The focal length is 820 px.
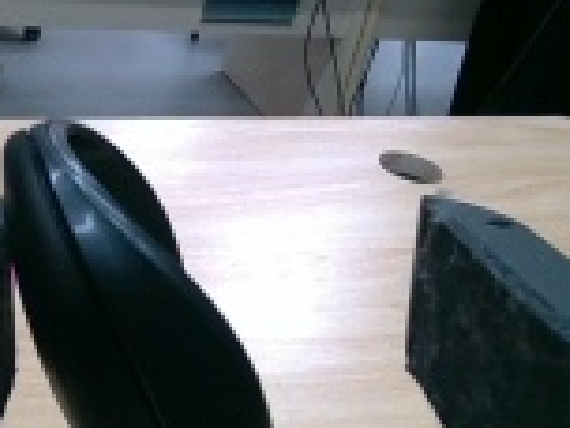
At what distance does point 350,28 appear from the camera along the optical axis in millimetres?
1822

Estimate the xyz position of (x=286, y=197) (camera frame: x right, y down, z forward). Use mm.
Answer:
(-1, -11, 558)

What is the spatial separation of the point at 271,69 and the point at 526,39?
681mm

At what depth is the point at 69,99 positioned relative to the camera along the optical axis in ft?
6.472

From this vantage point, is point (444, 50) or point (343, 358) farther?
point (444, 50)

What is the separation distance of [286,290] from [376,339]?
0.181 feet

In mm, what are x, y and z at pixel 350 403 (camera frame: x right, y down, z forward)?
(29, 90, 398)

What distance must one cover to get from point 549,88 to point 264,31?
567 mm

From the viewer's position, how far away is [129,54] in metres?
2.325

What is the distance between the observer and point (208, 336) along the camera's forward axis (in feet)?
0.244

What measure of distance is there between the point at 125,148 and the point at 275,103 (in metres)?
1.553

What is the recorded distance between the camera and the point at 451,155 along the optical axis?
68.6 centimetres

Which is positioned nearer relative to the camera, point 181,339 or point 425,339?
point 181,339

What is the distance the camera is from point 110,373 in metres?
0.074

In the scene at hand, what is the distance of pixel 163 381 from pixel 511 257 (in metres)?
0.041

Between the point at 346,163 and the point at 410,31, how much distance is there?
4.422ft

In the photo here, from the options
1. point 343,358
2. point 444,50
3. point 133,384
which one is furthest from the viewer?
point 444,50

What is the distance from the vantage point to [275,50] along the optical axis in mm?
1812

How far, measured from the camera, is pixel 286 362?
1.348 ft

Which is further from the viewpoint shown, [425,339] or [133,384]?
[425,339]

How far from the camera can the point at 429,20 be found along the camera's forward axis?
6.248 feet

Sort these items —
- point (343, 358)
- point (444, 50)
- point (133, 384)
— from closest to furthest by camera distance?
point (133, 384), point (343, 358), point (444, 50)

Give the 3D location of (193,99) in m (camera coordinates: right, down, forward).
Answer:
(-0.248, -0.302, 2.144)
